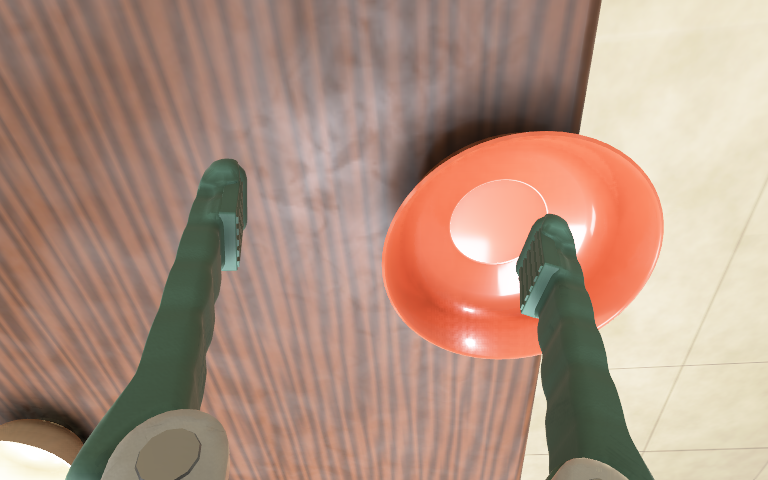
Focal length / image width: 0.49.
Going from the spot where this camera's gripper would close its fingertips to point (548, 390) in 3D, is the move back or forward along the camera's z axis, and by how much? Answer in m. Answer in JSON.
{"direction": "back", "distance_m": 0.062}

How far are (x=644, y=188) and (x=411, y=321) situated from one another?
0.175m

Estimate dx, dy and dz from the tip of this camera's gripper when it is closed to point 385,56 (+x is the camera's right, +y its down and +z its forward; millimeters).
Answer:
(-1, -111, 79)

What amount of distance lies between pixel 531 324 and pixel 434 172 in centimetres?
17.1

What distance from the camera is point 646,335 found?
1445mm

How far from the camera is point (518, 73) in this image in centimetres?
26.0

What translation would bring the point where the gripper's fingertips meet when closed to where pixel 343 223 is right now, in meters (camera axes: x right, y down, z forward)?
(-0.036, -0.004, 0.147)

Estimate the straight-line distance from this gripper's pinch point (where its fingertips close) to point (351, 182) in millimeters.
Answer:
135

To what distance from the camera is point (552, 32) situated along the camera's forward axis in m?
0.246

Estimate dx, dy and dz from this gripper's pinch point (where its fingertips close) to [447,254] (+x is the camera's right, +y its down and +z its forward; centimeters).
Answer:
(5.1, 2.2, 14.8)

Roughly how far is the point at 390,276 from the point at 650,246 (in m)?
0.174

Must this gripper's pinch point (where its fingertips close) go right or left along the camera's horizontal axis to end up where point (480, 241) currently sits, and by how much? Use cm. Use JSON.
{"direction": "right", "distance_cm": 7.8}

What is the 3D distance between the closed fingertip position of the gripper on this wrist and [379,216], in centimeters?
14.3

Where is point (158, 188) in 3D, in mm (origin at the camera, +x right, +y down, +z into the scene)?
(-180, -41, 310)

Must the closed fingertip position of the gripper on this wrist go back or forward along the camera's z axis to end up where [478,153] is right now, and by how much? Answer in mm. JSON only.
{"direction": "forward", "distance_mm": 90}

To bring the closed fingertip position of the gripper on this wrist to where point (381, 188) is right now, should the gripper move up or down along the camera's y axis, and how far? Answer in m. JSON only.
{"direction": "up", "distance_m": 0.031}

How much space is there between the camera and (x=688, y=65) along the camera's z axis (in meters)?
0.961

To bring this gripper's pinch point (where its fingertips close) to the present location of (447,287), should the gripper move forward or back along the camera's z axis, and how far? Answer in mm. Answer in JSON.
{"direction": "forward", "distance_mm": 155}

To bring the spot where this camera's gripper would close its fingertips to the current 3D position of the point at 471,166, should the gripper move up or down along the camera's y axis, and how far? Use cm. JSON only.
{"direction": "up", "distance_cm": 4.3}

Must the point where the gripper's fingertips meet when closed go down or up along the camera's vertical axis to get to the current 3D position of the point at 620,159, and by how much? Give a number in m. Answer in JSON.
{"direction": "up", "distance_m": 0.036}
